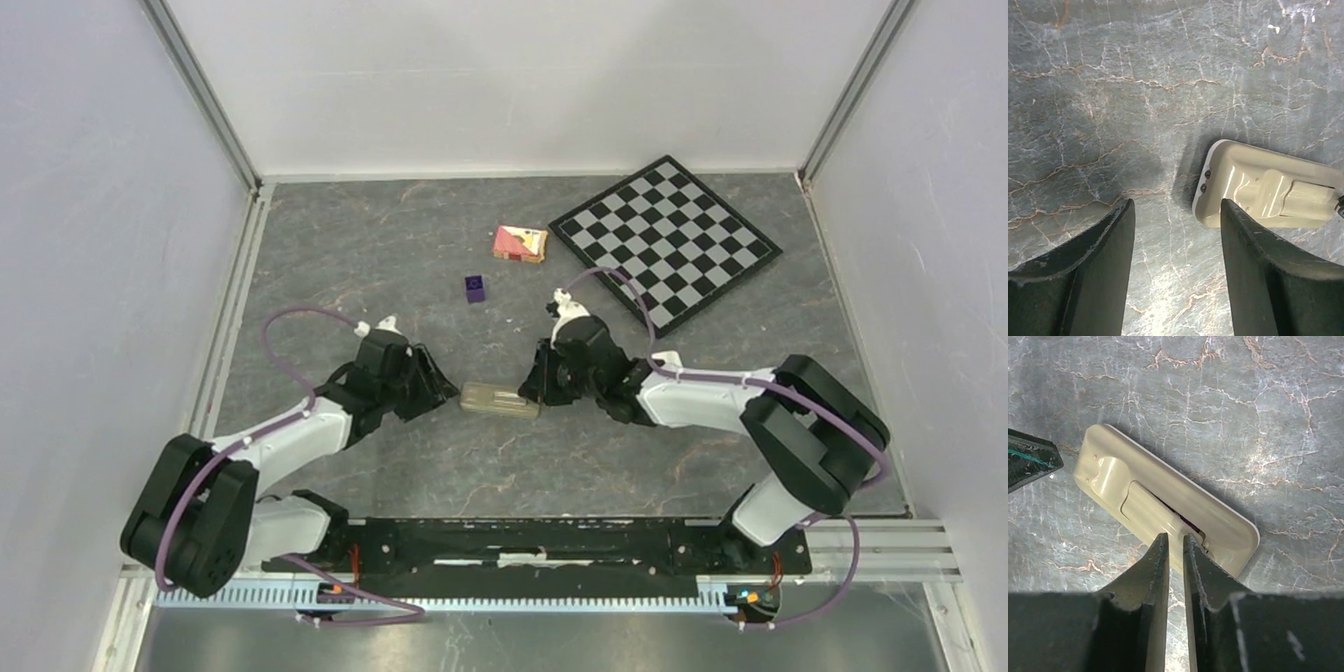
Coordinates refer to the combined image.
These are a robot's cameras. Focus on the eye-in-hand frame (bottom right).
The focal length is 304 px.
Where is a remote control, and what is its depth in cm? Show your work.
Position in the image: (1108, 472)
Edges: (1138, 538), (1182, 474)
Size in the image = √((1182 - 1138)² + (538 - 474)²) = 78 px
Actual size ≈ 4.7 cm
Distance from the camera = focal length × actual size / size in the image = 304 × 4.7 / 78 = 18.3 cm
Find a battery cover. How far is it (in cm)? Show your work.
Position in the image: (1150, 507)
Edges: (1138, 538), (1183, 474)
Size in the image = √((1183 - 1138)² + (538 - 474)²) = 78 px
Actual size ≈ 4.8 cm
Distance from the camera = focal length × actual size / size in the image = 304 × 4.8 / 78 = 18.7 cm
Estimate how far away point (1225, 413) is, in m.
0.164
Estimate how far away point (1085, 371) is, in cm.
21.5
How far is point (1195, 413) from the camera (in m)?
0.174
